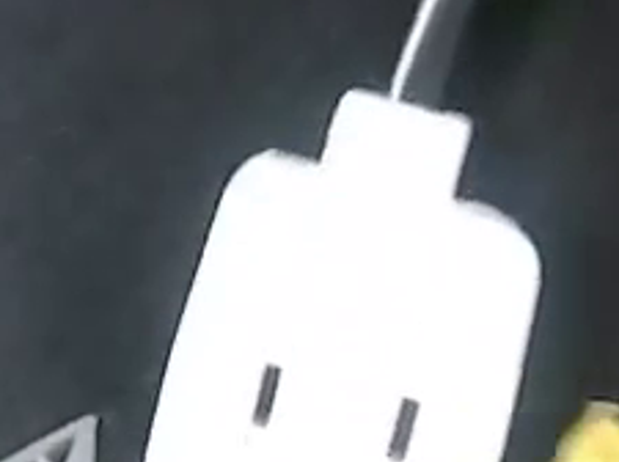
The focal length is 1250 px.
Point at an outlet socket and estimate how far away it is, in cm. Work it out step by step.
Pixel: (328, 446)
Edges: (166, 365), (501, 455)
Apparent size = √((501 - 166)² + (455 - 365)²) = 347 px
Physical size ≈ 2.9 cm
Depth = focal length × physical size / apparent size = 1250 × 2.9 / 347 = 10.4 cm
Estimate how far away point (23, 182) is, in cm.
12.6
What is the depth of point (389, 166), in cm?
10.7
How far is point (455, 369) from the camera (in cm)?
10.5
